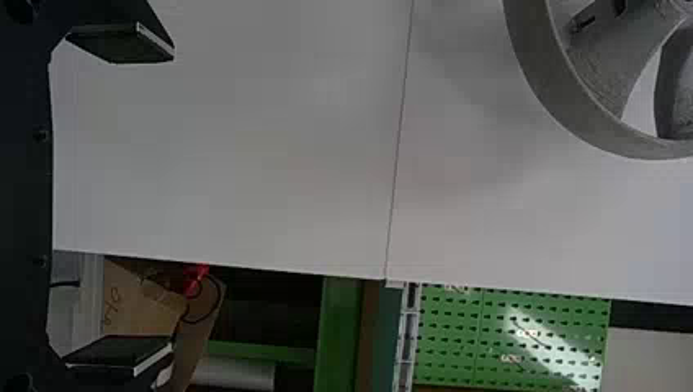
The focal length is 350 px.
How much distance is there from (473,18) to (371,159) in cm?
18.9

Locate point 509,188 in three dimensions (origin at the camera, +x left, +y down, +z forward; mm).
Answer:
(-176, -12, 386)

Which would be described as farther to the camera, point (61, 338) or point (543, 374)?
point (543, 374)

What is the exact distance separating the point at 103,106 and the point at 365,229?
304 millimetres

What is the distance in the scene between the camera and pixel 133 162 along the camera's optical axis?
14.49 inches

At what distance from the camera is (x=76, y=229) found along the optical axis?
1.202 ft

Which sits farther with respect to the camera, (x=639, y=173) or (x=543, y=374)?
(x=543, y=374)

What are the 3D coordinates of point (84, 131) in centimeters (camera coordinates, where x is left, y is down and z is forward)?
(27.6, -7.1, 36.5)

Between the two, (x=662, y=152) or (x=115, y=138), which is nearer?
(x=662, y=152)

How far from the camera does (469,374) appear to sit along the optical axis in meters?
1.28

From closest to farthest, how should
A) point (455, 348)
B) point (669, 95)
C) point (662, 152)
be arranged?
1. point (662, 152)
2. point (669, 95)
3. point (455, 348)

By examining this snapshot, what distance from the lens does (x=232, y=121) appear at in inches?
14.64

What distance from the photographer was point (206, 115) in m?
0.37

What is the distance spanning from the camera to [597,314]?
1284mm

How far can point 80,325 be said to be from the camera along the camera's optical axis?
643mm

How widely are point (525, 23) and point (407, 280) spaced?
26.0 centimetres

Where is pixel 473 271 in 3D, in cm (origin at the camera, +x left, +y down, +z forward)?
(-13.7, 8.0, 38.6)

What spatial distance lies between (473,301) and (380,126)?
1077 millimetres

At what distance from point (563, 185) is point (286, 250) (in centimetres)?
31.1

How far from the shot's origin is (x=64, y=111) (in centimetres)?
36.4

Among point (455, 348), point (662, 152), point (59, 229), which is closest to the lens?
point (662, 152)

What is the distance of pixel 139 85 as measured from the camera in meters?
0.37

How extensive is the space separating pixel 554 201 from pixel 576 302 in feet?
3.74
